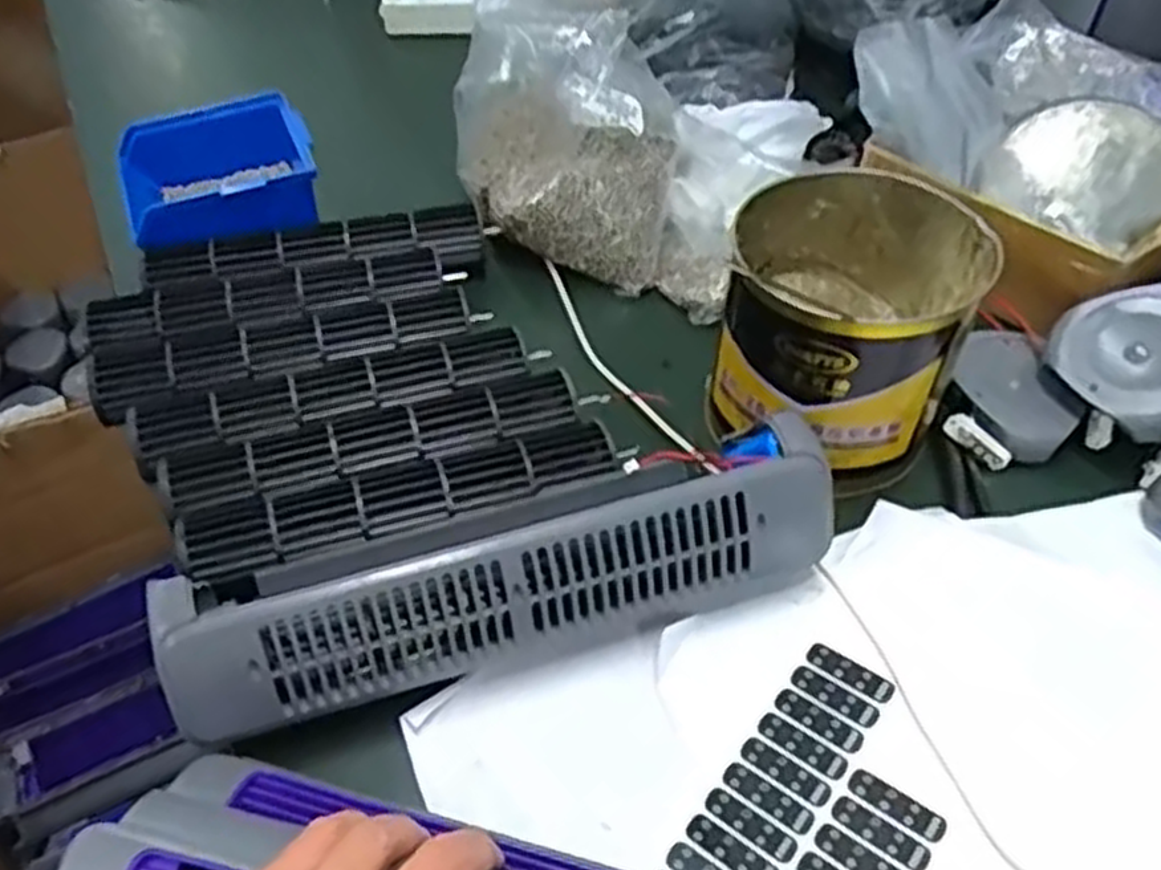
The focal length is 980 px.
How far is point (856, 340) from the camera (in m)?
0.462
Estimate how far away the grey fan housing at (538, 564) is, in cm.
46.0
